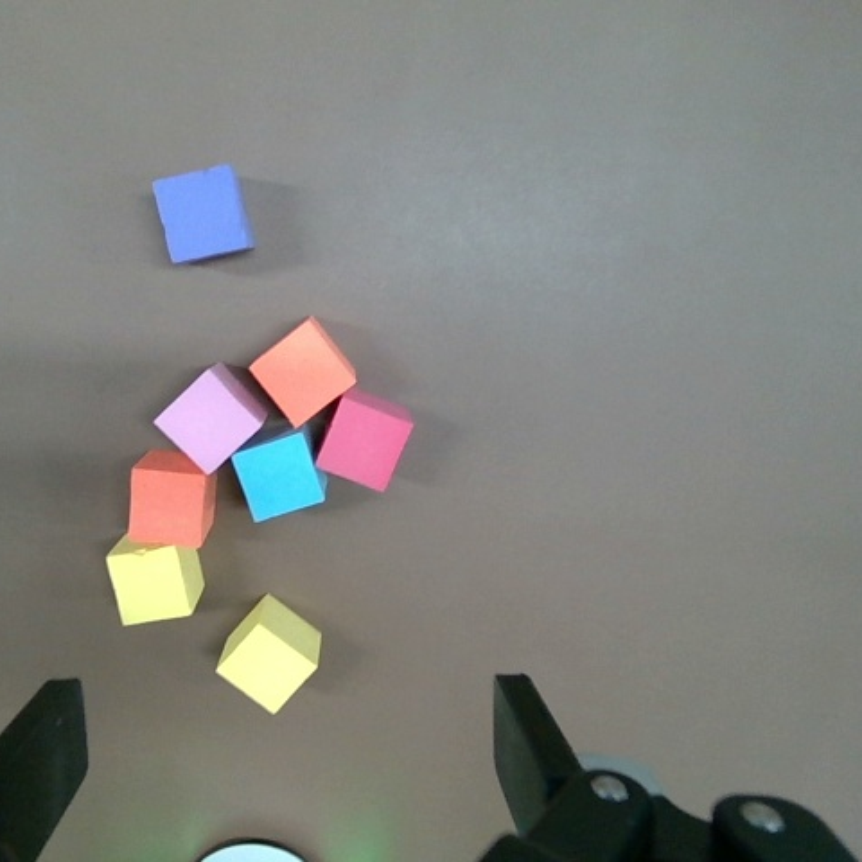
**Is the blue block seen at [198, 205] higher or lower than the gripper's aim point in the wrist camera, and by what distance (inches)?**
up 7

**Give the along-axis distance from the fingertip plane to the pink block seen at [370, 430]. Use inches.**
15

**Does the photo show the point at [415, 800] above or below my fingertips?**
below

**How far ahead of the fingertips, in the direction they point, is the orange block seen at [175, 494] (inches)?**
15

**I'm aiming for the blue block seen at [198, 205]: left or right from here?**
left

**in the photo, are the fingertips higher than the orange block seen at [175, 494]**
no

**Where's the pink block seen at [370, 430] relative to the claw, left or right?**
right

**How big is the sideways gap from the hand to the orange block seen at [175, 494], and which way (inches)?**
left 4

